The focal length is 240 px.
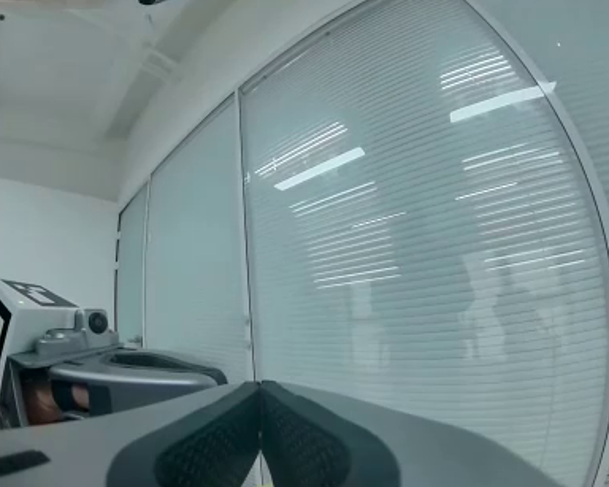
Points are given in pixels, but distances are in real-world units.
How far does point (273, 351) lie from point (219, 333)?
0.298 metres

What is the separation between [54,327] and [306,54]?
1253 mm

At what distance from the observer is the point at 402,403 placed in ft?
1.858

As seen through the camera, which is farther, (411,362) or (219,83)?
(219,83)

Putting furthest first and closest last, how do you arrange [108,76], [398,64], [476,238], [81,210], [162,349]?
1. [81,210]
2. [108,76]
3. [162,349]
4. [398,64]
5. [476,238]

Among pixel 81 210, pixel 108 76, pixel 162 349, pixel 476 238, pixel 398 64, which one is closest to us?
pixel 476 238

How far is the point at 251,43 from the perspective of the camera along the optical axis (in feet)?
3.779

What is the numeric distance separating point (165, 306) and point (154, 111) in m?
1.916

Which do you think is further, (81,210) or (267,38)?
(81,210)

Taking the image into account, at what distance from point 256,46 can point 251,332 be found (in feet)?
4.800

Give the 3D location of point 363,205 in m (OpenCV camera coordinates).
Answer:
(0.179, -0.114, 0.723)

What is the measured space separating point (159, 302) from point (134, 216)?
1.010m

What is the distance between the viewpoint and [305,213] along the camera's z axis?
2.722 ft

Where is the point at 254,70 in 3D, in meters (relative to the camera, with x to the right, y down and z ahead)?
(-0.222, -0.891, 1.074)

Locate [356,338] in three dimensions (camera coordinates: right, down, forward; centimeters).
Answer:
(15.5, 27.3, 67.0)

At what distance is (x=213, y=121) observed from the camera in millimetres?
1245

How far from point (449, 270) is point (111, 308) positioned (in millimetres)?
2707

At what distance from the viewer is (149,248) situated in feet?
4.871

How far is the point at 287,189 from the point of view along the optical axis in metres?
0.884

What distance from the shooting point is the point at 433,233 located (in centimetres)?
61.0

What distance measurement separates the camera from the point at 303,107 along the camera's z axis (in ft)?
2.970

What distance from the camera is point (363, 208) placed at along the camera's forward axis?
0.723 metres

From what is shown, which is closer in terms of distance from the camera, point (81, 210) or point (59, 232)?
point (59, 232)
